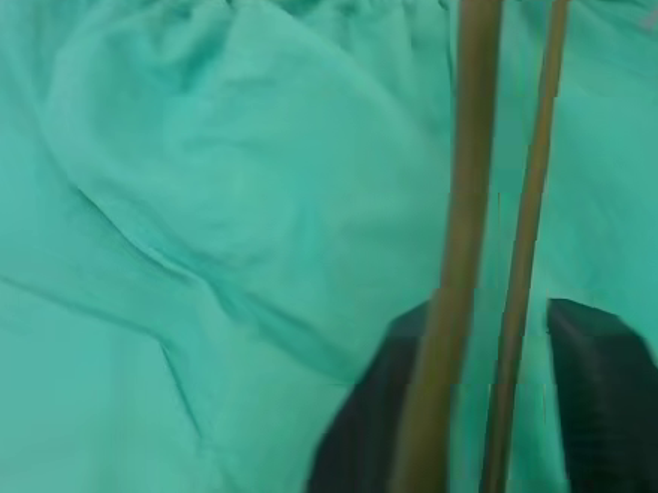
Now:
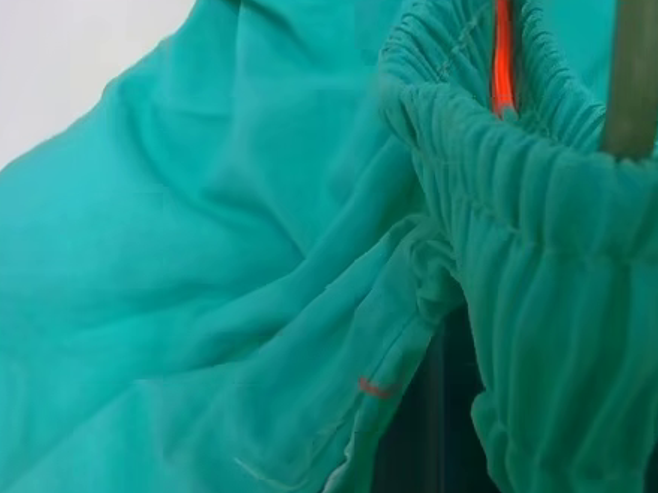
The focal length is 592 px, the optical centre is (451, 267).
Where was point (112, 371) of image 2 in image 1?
out of view
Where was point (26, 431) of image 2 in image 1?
out of view
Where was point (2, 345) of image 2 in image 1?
out of view
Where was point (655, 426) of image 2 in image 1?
on the gripper
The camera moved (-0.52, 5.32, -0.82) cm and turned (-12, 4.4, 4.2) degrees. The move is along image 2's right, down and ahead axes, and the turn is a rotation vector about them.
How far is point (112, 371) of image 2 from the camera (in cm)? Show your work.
Same point in image 1: out of view, so can't triangulate
Depth ≈ 14.4 cm
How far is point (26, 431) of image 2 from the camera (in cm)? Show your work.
Same point in image 1: out of view, so can't triangulate
Depth ≈ 14.5 cm
